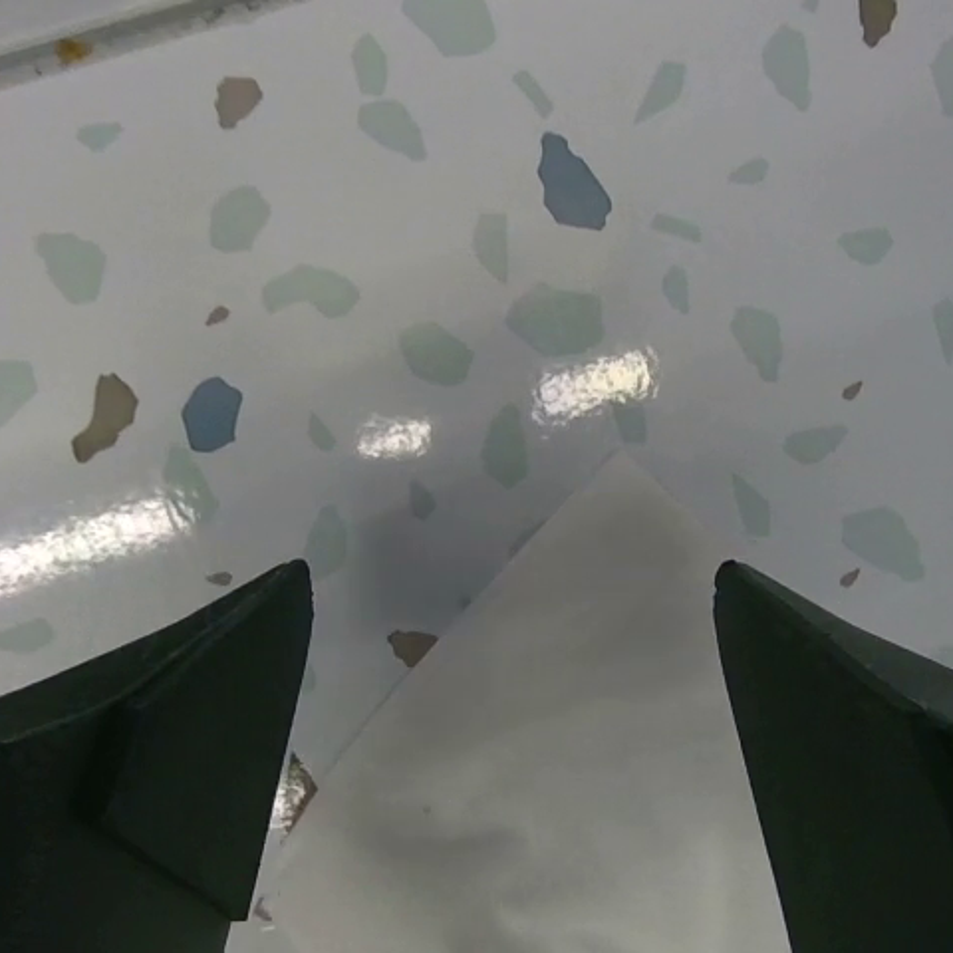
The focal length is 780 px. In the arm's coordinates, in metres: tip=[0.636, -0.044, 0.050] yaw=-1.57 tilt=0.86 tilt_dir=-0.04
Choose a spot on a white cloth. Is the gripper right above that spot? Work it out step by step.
White cloth: pixel (544, 795)
Spot straight below the gripper: (507, 569)
Offset right in the image ≈ 0.008 m
Offset up in the image ≈ -0.052 m
Image right, in the arm's axes = (cos(yaw), sin(yaw)) = (cos(-1.57), sin(-1.57)) = (0.001, -1.000)
Image up, in the arm's axes = (-sin(yaw), cos(yaw)) = (1.000, 0.001)
Move = offset right × image right + offset up × image up = 0.008 × (0.001, -1.000) + (-0.052) × (1.000, 0.001) = (-0.052, -0.008) m
New position = tip + move = (0.636, -0.044) + (-0.052, -0.008) = (0.584, -0.052) m
Distance to move = √((-0.052)² + (-0.008)²) = 0.053 m
Lined up (within 0.02 m)? 0.053 ≥ 0.02, so no
